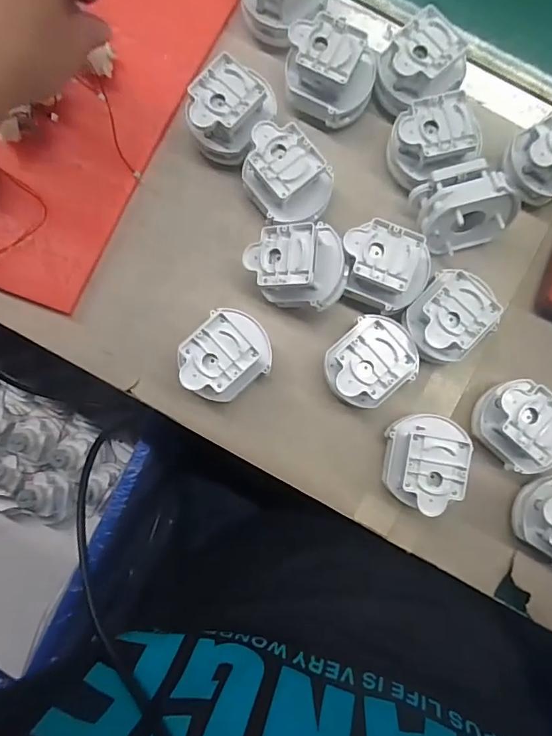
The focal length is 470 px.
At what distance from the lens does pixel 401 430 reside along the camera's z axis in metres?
0.353

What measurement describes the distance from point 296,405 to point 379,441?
7.5cm

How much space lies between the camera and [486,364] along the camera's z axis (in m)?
0.385

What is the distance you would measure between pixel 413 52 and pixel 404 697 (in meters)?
0.431

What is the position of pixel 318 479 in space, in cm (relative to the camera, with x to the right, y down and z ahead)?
(3.5, 9.2, 38.0)

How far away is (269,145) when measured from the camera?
0.357 metres

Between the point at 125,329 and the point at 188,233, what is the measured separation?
96mm

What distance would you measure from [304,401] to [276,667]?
0.195 meters

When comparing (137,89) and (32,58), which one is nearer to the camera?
(32,58)

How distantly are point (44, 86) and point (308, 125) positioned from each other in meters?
0.210

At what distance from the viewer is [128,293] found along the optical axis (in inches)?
15.57

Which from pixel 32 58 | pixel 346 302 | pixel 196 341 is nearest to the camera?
pixel 32 58

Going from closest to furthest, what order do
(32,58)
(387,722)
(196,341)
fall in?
(387,722) < (32,58) < (196,341)

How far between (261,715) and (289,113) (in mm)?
424

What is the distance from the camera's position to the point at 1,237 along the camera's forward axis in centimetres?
39.3

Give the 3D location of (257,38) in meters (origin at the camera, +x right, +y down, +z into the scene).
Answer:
(-0.015, -0.274, 0.408)

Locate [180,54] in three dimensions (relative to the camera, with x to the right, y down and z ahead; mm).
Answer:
(-80, -262, 412)

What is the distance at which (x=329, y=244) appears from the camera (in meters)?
0.357

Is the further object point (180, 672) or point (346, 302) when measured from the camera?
point (346, 302)

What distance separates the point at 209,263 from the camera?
39.6 centimetres

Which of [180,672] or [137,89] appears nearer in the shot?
[180,672]

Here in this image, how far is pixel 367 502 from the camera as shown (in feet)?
1.232

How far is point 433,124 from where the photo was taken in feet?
1.171
